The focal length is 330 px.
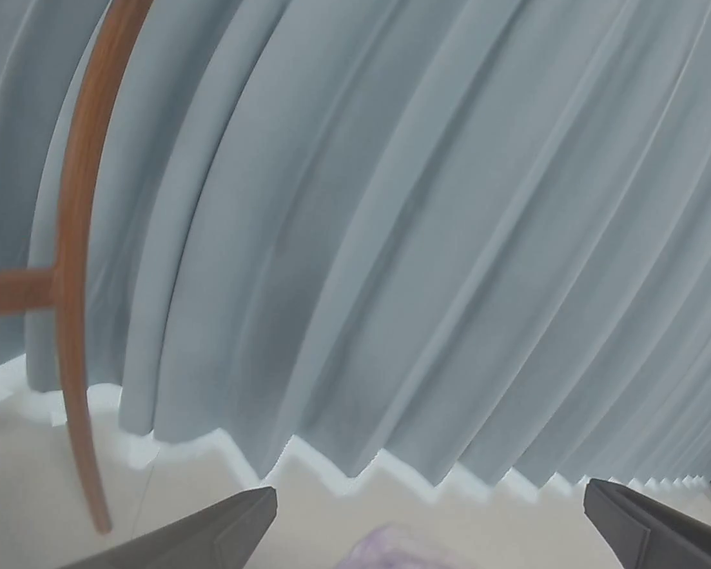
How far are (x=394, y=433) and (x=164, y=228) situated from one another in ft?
1.95

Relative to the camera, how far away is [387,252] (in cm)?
54.1

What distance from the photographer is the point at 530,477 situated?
0.76m

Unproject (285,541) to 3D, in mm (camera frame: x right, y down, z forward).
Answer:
(-135, 420, 466)

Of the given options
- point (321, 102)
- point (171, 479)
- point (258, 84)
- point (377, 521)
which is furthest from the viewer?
point (377, 521)

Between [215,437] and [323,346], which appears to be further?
[215,437]

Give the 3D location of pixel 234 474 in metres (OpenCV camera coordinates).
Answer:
(-0.238, 0.342, 0.557)

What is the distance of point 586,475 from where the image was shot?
84.7 centimetres

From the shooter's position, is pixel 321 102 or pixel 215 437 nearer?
pixel 321 102

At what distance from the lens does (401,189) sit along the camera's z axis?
0.50 metres

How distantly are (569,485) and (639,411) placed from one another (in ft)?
1.18

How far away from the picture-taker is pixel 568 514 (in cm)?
70.8

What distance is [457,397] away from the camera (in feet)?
2.04

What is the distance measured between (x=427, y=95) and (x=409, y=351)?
0.38 metres

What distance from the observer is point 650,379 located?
68.4cm

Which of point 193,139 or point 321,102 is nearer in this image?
point 193,139

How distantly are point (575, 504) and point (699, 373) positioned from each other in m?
0.63

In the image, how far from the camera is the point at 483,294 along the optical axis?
0.59 metres

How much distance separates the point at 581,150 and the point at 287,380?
631mm

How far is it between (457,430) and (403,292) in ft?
1.08

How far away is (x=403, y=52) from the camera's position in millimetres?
413

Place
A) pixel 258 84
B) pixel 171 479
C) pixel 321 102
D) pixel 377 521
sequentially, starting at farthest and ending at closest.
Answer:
pixel 377 521 → pixel 171 479 → pixel 321 102 → pixel 258 84

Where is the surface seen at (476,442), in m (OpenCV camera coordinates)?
(0.287, 0.384, 0.719)
